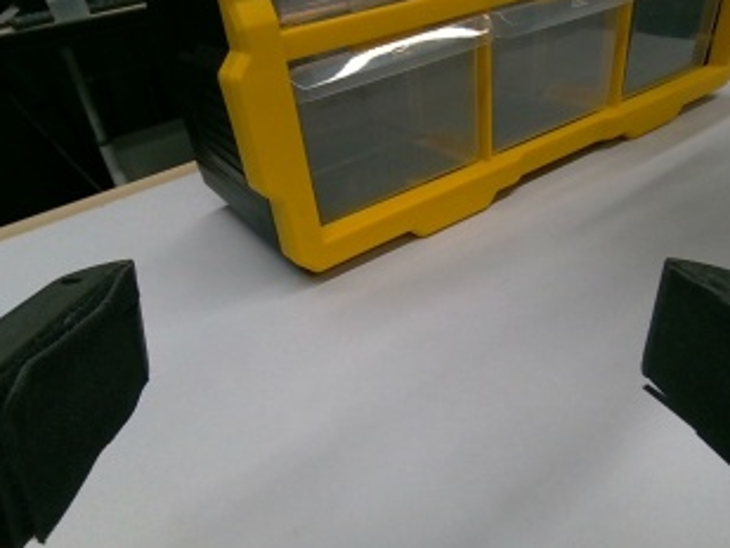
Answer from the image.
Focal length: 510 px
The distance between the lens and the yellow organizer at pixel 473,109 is 289 millimeters.
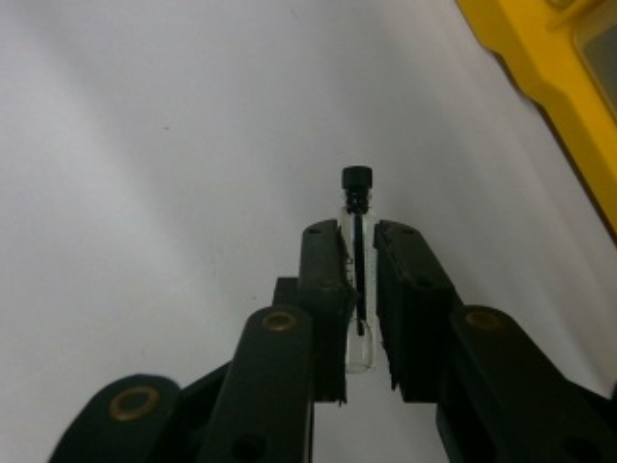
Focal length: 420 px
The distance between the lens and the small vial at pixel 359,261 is 90 millimeters.
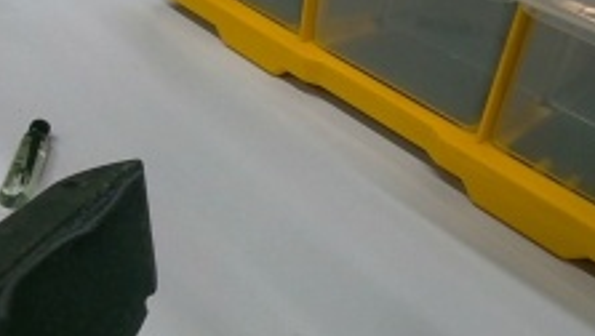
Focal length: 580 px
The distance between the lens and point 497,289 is 225 millimeters.
